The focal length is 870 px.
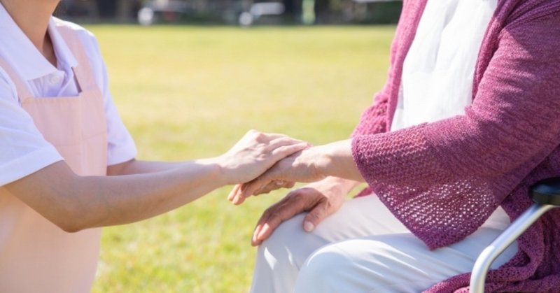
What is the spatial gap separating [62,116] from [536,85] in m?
1.40

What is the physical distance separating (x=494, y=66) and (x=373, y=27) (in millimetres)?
40620

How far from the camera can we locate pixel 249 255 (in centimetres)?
512

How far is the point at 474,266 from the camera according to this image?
2.17 meters

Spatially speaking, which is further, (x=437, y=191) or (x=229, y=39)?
(x=229, y=39)

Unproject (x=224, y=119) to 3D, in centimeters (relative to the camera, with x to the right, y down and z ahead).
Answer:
(-70, -33, 1093)

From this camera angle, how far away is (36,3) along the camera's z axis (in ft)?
8.64

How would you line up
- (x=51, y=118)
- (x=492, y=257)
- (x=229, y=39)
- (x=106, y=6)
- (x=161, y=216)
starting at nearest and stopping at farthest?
1. (x=492, y=257)
2. (x=51, y=118)
3. (x=161, y=216)
4. (x=229, y=39)
5. (x=106, y=6)

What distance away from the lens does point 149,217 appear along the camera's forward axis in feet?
8.46

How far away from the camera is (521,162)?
7.64ft

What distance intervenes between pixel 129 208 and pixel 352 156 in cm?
66

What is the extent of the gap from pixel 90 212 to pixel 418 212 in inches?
36.3

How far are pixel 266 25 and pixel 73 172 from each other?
45.2m

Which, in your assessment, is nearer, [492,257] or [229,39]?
[492,257]

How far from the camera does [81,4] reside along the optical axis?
5209cm

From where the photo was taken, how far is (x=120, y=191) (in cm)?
248

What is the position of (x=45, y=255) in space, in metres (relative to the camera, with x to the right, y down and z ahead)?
(-0.73, 0.34, 2.71)

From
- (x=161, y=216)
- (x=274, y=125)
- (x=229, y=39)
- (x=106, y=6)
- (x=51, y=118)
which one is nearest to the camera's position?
(x=51, y=118)

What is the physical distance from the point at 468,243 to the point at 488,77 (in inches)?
18.4

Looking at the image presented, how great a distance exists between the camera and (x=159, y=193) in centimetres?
254

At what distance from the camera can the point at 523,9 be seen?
7.66 ft

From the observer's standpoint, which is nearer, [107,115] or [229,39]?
[107,115]

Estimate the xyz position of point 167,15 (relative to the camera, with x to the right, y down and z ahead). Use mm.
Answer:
(-6547, -7669, 50844)
